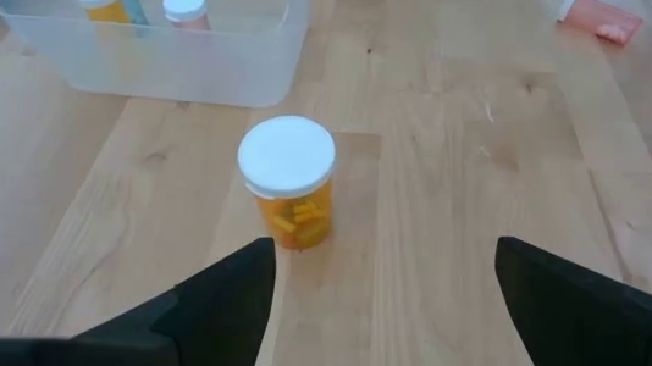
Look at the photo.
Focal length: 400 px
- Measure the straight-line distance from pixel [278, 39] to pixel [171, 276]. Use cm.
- 15.1 cm
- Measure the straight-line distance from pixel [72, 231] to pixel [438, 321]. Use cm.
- 21.5 cm
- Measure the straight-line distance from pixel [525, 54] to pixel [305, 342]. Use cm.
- 28.5 cm
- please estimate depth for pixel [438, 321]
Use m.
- 0.200 m
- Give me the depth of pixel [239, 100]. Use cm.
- 28.9 cm
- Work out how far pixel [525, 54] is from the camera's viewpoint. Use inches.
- 12.6 in
